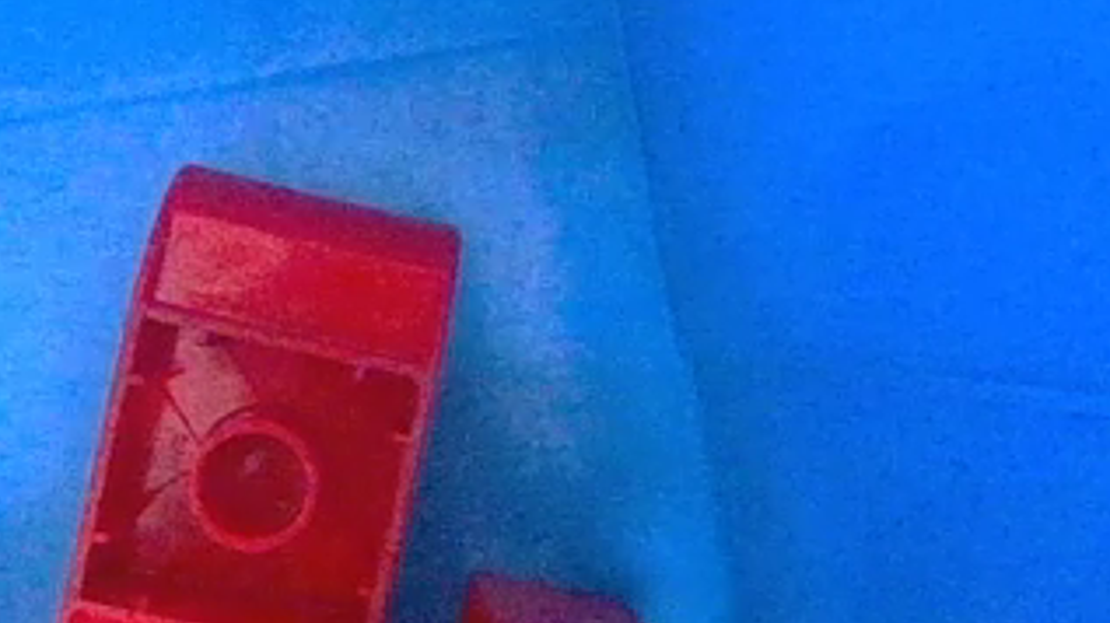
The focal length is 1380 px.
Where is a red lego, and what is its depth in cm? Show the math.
Pixel: (285, 330)
Endpoints: (106, 437), (407, 504)
Apparent size = √((407 - 106)² + (504 - 437)²) = 308 px
Real size ≈ 3.0 cm
Depth = focal length × real size / apparent size = 1380 × 3.0 / 308 = 13.4 cm
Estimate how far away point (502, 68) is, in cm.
16.0
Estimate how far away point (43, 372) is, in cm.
15.7
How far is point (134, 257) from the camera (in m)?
0.16
